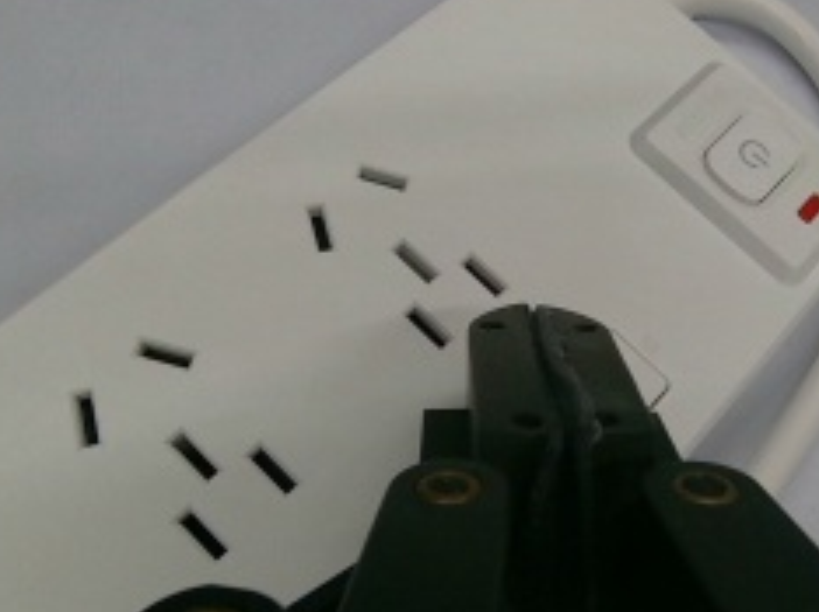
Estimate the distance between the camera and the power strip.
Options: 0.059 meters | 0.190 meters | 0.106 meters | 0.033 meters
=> 0.106 meters
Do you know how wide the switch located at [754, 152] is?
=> 0.012 meters.
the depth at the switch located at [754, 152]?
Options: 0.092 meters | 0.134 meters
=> 0.134 meters
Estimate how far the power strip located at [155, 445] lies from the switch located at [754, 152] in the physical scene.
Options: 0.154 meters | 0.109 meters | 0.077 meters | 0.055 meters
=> 0.109 meters
